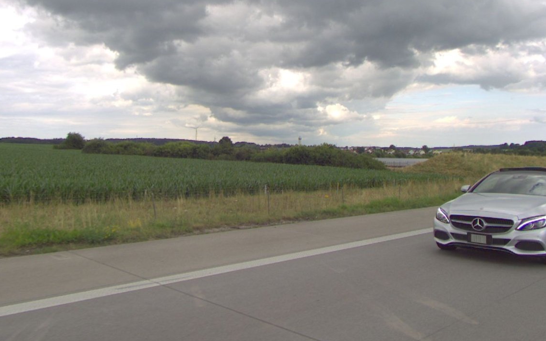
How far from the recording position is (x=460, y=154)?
74336mm

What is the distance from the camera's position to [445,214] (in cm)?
874

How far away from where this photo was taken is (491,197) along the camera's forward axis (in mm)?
8528

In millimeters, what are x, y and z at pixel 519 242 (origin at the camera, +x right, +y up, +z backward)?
(3659, -1037, -7695)

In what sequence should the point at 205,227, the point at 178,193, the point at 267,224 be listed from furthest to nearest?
the point at 178,193 → the point at 267,224 → the point at 205,227

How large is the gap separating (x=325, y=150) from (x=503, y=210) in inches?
2861

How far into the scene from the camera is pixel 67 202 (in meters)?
21.1

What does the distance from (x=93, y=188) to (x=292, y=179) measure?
55.7 ft

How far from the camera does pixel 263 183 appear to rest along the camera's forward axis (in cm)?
3360

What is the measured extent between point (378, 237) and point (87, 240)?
18.5ft

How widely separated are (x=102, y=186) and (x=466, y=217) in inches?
799

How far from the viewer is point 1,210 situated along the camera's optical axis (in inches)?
732

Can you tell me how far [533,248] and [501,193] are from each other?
6.88ft

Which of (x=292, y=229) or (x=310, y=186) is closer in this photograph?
(x=292, y=229)

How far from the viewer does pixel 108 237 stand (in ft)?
28.6

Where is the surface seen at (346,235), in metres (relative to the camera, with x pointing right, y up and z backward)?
(1.48, -1.27, -10.04)

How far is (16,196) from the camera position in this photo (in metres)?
21.2

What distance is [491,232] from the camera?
7871mm

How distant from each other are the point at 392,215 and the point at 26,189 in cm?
1714

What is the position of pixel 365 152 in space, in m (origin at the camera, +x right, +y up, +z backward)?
(15.13, 2.94, -81.77)

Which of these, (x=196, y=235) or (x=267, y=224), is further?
(x=267, y=224)

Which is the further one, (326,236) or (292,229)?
(292,229)

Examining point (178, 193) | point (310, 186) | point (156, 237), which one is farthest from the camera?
point (310, 186)
